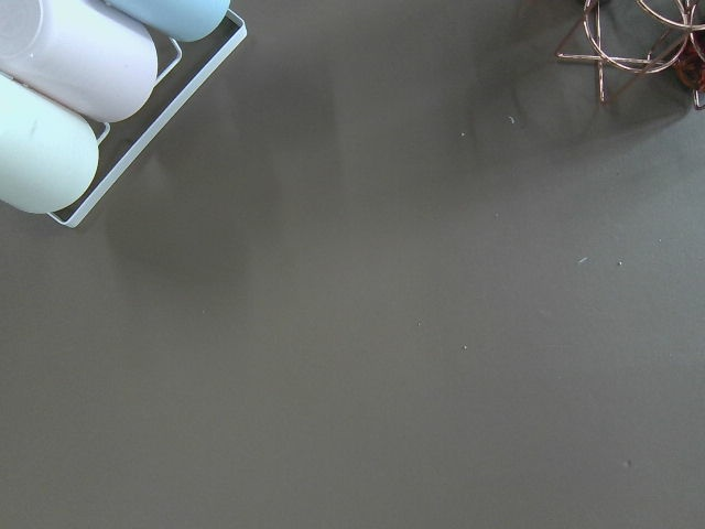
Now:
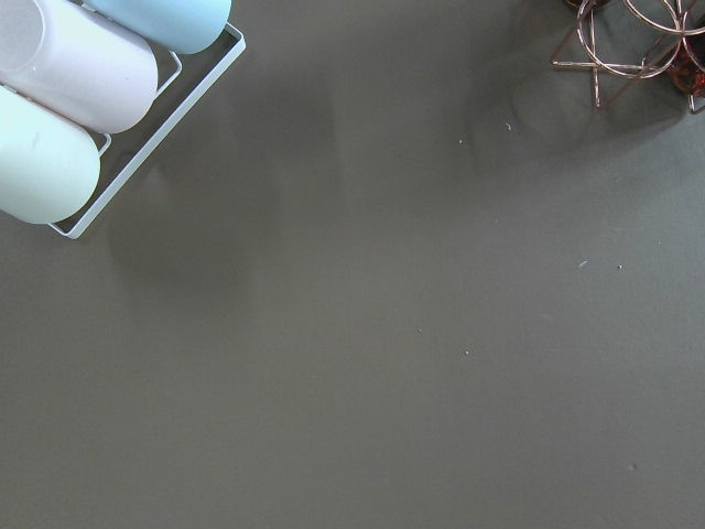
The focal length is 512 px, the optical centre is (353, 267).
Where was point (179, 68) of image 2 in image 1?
[179, 56]
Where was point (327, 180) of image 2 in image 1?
[328, 171]
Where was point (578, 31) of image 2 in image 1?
[585, 23]
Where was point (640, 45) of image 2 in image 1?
[646, 39]
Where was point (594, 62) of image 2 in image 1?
[599, 55]
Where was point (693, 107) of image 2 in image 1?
[698, 103]
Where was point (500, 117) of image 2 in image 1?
[503, 110]
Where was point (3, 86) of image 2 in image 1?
[1, 73]
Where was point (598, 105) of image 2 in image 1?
[602, 99]
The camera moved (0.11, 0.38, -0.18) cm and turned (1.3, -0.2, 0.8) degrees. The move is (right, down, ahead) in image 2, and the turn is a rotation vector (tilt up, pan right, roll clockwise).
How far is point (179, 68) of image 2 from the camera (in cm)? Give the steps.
In image 1: (179, 56)
Lens distortion: small
With the camera's turn undone = (179, 56) rotated by (-1.3, 0.2, -0.8) degrees = (180, 72)
Shift in y = 72 - 68 = 4 px, too small to triangulate
Depth: about 44.1 cm
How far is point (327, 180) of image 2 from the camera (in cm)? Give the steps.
In image 1: (328, 171)
Lens distortion: small
With the camera's turn undone = (328, 171) rotated by (-1.3, 0.2, -0.8) degrees = (329, 183)
Shift in y = 183 - 180 = 3 px, too small to triangulate
Depth: about 44.1 cm
